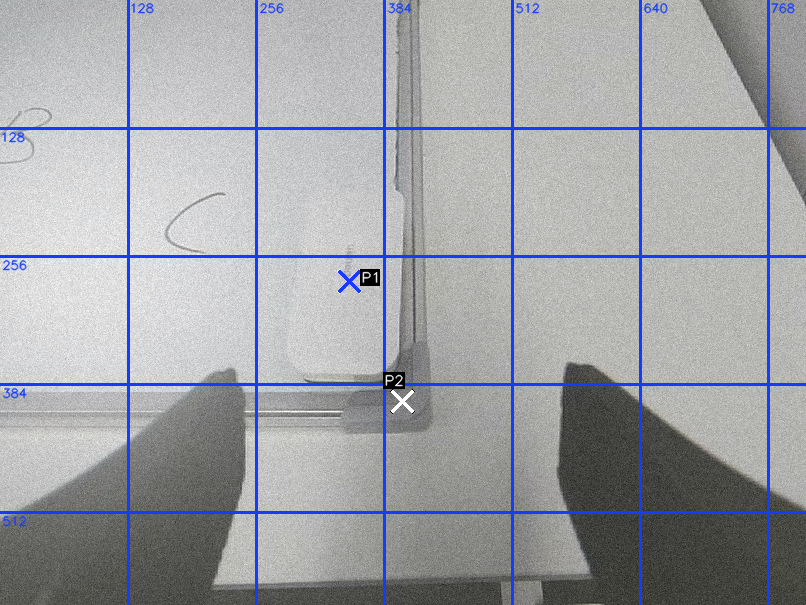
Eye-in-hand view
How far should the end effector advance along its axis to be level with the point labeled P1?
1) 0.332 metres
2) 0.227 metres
2)
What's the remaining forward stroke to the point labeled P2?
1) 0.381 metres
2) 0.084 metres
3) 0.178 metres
3)
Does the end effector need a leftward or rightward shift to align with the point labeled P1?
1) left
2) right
1)
